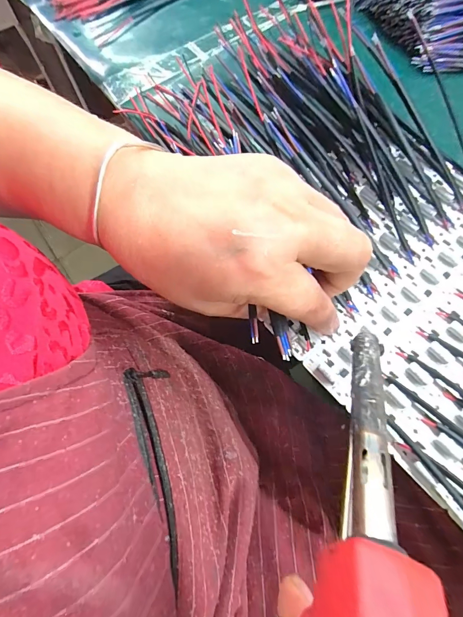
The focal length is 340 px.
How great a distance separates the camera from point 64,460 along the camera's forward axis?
13.3 cm

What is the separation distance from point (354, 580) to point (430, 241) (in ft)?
0.72

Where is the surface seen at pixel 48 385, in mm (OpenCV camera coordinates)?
(-77, 33, 138)

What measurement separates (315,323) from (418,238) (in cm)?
12.0

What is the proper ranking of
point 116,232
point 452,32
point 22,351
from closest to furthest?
point 22,351 < point 116,232 < point 452,32

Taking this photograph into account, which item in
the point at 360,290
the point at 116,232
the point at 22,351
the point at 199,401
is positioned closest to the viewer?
the point at 22,351

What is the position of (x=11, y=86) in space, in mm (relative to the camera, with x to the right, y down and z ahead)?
(-132, -132, 199)

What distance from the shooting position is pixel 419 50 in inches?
12.24

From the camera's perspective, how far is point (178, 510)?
194 millimetres

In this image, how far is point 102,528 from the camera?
0.13 meters

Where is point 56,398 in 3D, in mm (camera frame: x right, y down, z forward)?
(-75, 39, 140)

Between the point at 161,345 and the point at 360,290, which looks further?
the point at 161,345

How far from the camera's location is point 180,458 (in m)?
0.22

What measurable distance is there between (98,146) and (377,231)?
7.50 inches

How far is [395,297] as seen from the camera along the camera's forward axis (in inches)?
8.85

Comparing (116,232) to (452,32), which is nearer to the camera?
(116,232)

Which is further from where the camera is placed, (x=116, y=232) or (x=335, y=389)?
(x=335, y=389)

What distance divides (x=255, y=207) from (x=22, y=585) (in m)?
0.15

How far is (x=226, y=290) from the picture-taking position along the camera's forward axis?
150 millimetres

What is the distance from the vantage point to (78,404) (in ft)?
0.50

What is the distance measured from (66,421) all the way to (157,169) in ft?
0.41

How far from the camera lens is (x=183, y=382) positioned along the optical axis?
26.9 centimetres

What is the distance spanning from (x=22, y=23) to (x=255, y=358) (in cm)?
70.4
